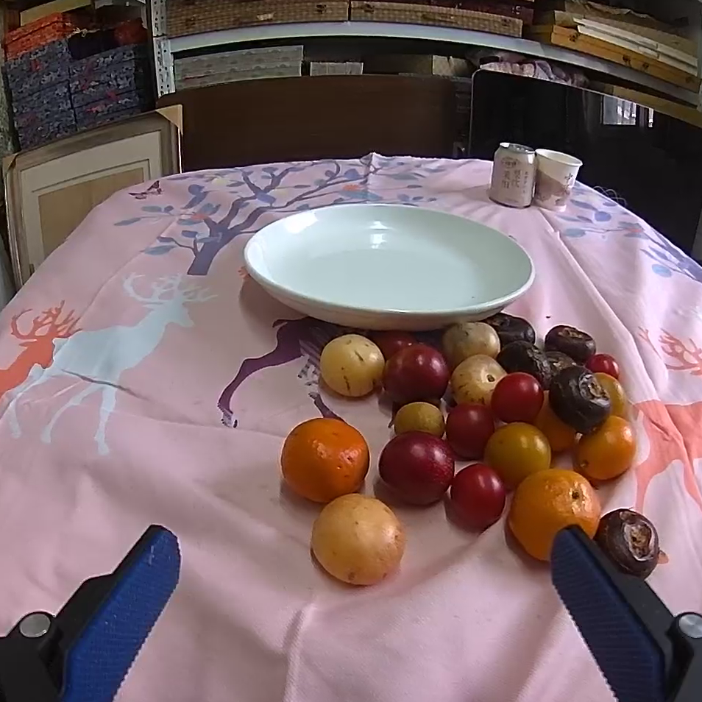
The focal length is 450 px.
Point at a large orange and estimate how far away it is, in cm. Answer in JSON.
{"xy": [323, 455], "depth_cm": 21.7}
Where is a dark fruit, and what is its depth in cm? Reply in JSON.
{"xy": [625, 536], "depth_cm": 19.0}
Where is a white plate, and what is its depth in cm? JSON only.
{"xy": [376, 263], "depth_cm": 42.0}
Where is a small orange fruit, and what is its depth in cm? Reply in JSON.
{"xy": [605, 452], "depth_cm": 23.4}
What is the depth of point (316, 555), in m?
0.201
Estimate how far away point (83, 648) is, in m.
0.060
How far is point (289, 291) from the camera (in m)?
0.306
